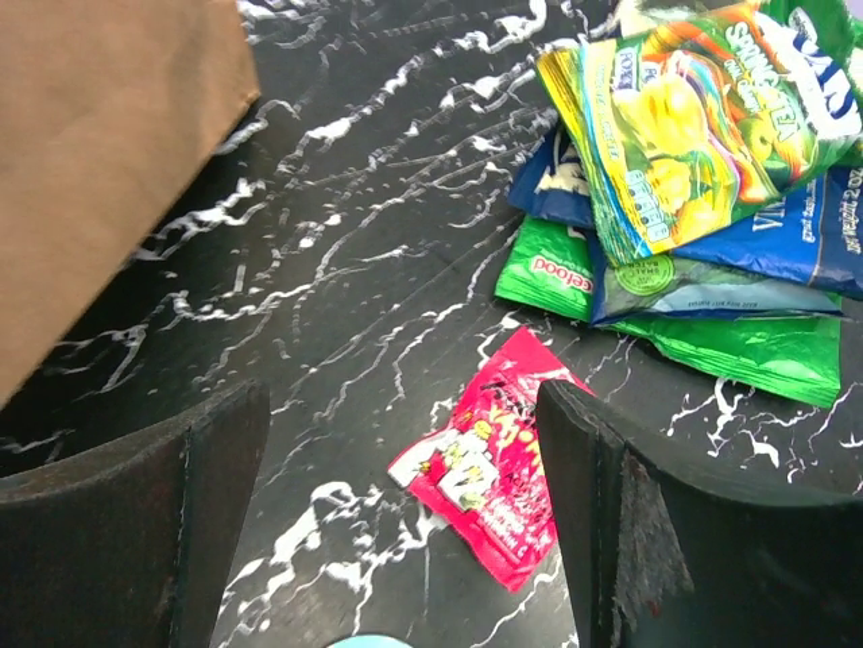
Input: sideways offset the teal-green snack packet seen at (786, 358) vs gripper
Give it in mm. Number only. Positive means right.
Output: 200
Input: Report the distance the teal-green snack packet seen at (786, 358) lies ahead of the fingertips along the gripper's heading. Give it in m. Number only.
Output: 0.082
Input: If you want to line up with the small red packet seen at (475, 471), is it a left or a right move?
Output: right
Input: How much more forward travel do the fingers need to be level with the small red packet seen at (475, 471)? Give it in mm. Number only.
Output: 31
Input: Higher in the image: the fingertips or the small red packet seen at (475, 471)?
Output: the fingertips
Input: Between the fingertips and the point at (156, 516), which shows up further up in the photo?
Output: the fingertips
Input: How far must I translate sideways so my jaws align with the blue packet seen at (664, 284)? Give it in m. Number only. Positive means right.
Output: 0.132
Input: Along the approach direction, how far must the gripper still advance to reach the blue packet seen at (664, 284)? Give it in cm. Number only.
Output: 11.1
